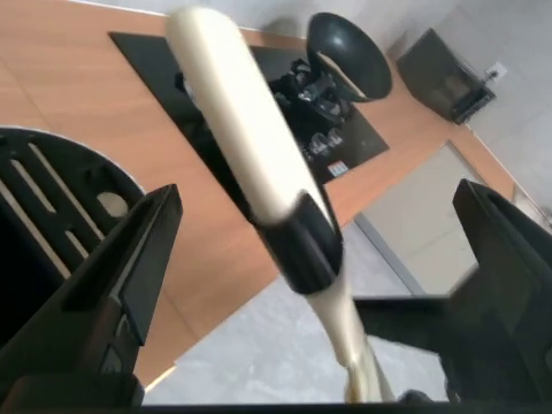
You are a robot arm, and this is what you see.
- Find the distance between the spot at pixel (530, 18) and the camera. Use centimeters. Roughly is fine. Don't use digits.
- one hundred seventy-four centimetres
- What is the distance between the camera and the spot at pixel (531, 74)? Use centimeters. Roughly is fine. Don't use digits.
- one hundred eighty-one centimetres
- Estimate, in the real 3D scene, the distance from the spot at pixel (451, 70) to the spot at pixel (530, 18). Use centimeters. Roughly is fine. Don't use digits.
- fifty-three centimetres
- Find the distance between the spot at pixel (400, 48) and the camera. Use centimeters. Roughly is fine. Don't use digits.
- one hundred eighty-five centimetres
